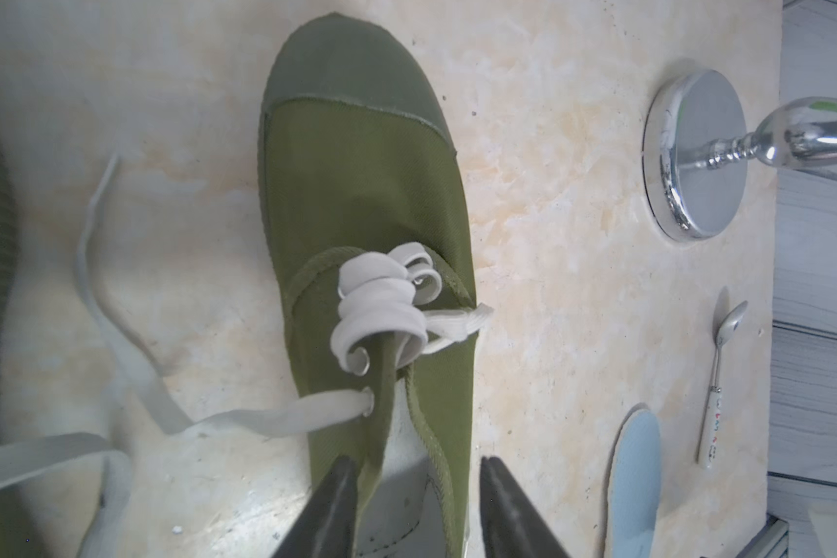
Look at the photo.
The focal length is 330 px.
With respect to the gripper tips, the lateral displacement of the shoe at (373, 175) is 0.5 inches to the left.
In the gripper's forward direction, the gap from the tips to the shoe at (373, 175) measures 2.8 inches.
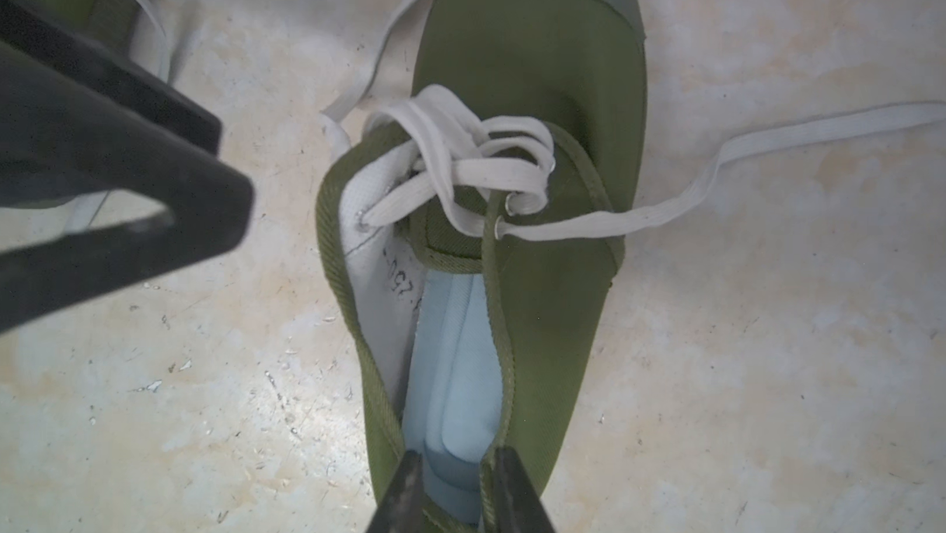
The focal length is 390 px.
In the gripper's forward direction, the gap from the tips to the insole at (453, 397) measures 1.9 inches.
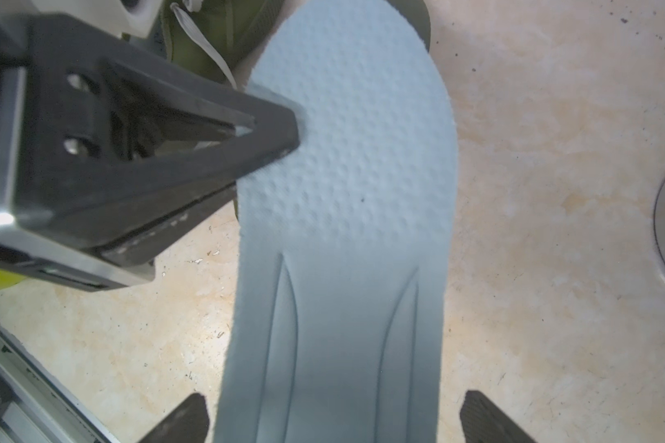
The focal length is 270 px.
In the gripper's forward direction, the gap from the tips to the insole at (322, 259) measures 0.6 inches.
